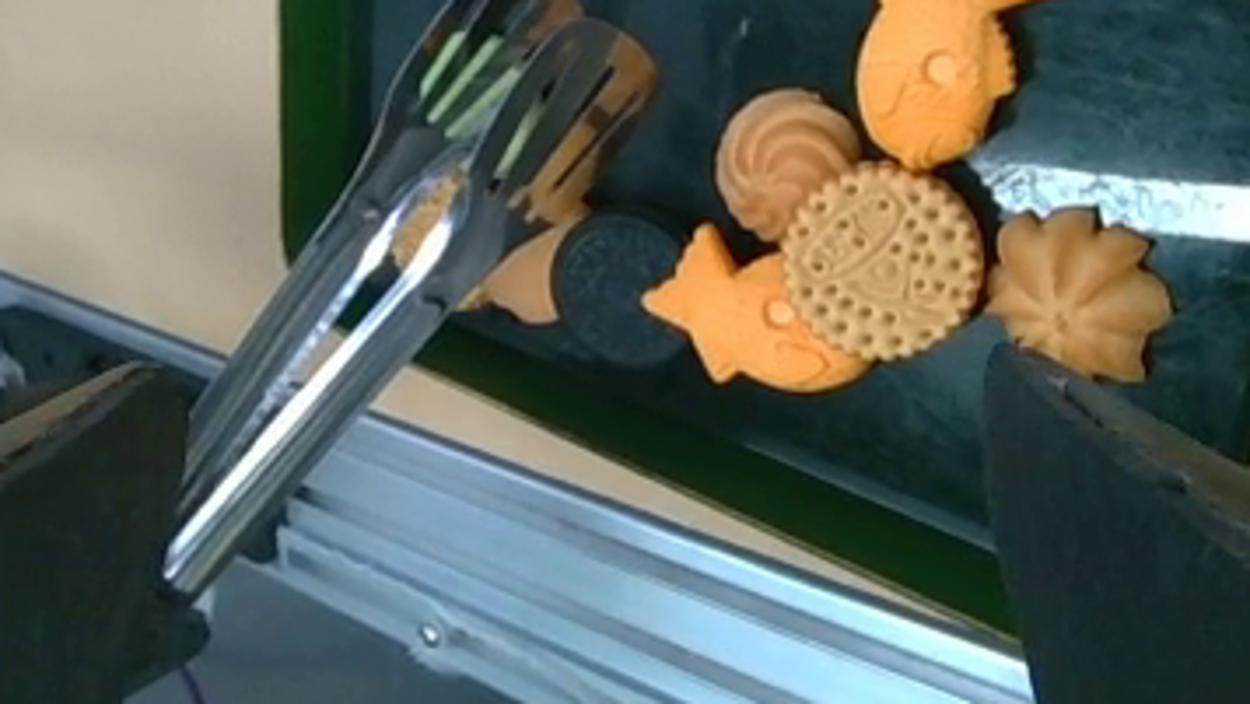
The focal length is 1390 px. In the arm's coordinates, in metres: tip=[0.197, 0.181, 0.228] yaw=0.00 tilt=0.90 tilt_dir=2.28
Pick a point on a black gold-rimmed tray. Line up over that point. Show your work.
Black gold-rimmed tray: at (1192, 92)
Where the gripper would land: (1191, 126)
Offset right in the image: about -0.001 m
Offset up in the image: about 0.007 m
Image right, in the arm's axes = (cos(yaw), sin(yaw)) = (cos(0.00), sin(0.00)) = (1.000, 0.000)
Image up, in the arm's axes = (-sin(yaw), cos(yaw)) = (0.000, 1.000)
Move = offset right * image right + offset up * image up = -0.001 * (1.000, 0.000) + 0.007 * (0.000, 1.000) = (-0.001, 0.007) m
Target = tip + move = (0.197, 0.181) + (-0.001, 0.007) = (0.196, 0.188) m
Distance to move = sqrt((-0.001)^2 + 0.007^2) = 0.007 m
Lined up already (within 0.02 m)? 0.007 < 0.02, so yes
